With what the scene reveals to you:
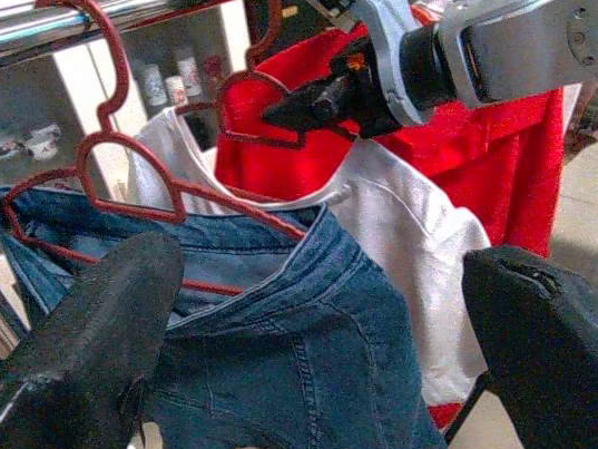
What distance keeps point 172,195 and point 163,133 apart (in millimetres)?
156

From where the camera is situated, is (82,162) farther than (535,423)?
Yes

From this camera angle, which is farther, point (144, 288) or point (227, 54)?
point (227, 54)

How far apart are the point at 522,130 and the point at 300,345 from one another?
363 mm

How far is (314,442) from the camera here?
0.374 metres

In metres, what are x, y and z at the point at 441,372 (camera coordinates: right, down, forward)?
(0.132, 0.138, 0.424)

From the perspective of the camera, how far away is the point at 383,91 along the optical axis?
0.278 m

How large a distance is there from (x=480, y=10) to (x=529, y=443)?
22.0 centimetres

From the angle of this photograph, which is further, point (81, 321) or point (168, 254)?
point (168, 254)

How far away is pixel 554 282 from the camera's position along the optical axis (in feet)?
0.254

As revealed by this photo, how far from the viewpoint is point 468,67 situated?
0.812ft

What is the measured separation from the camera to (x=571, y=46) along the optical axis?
8.50 inches

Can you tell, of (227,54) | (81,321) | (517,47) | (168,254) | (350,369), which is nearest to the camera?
(81,321)

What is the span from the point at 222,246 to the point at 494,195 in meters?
0.368

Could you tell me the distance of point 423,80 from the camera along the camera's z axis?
26.6 centimetres

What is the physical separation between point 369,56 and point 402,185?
10.8 cm

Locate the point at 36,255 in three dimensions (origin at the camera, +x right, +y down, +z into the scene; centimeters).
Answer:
(-17.5, 2.1, 29.3)

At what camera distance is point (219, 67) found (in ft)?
3.143

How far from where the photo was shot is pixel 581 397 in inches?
2.67

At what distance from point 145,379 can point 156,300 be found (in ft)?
0.047

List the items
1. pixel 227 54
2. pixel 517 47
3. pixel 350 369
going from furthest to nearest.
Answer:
pixel 227 54 → pixel 350 369 → pixel 517 47

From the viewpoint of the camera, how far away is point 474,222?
35.5 cm

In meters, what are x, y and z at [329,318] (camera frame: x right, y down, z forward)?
(0.019, 0.060, 0.287)
